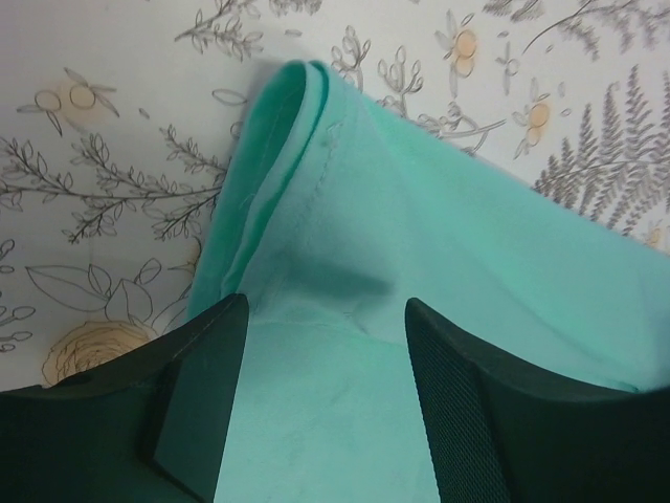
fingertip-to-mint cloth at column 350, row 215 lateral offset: right: 1 cm
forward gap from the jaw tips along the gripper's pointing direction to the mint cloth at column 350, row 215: 4 cm
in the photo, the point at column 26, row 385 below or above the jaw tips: below
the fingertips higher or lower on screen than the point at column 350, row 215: lower
